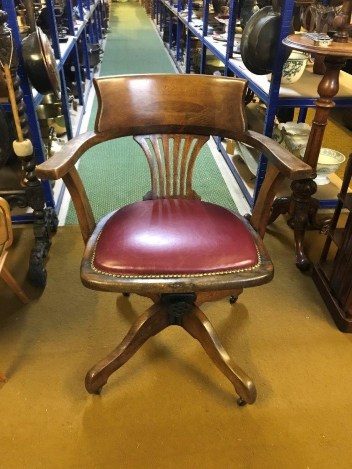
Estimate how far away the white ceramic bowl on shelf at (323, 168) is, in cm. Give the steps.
Endpoints: (300, 156), (345, 156)
Real size ≈ 23.6 cm
Apparent size = 345 - 300 = 45 px
Focal length ≈ 380 px
Distance from the camera = focal length · real size / apparent size = 380 · 23.6 / 45 = 199.3 cm
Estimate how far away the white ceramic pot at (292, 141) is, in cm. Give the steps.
Endpoints: (296, 122), (296, 156)
Real size ≈ 17.7 cm
Apparent size = 156 - 122 = 34 px
Distance from the camera = focal length · real size / apparent size = 380 · 17.7 / 34 = 197.8 cm
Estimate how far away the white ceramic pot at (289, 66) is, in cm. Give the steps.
Endpoints: (268, 81), (299, 51)
Real size ≈ 20.2 cm
Apparent size = √((299 - 268)² + (81 - 51)²) = 43 px
Distance from the camera = focal length · real size / apparent size = 380 · 20.2 / 43 = 178.5 cm
